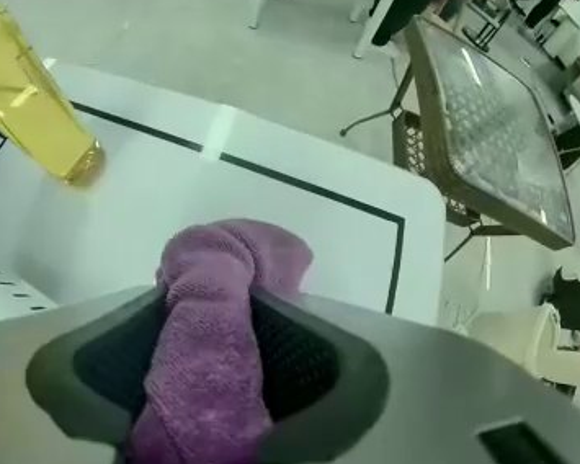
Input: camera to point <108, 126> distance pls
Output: 0.156 metres.
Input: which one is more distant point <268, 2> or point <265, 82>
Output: Point <268, 2>.
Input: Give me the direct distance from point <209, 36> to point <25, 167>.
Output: 1.577 metres.
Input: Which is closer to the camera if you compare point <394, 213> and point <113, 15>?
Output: Point <394, 213>.
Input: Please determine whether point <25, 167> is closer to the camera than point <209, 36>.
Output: Yep.
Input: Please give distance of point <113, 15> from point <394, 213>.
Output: 2.081 metres.
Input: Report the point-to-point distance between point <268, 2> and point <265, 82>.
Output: 0.934 metres.
